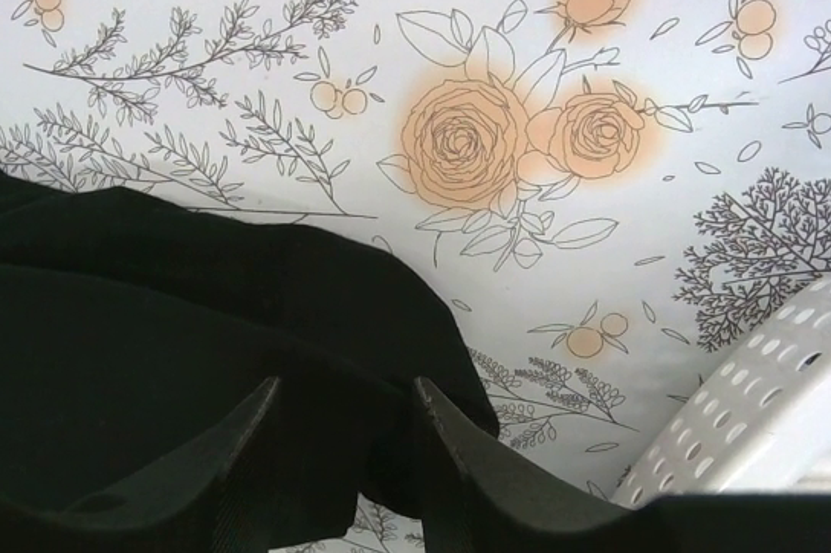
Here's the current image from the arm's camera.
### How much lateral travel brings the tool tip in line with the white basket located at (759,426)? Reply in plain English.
Measured left/right from the fingertips, the white basket located at (759,426) sits 8.1cm to the right.

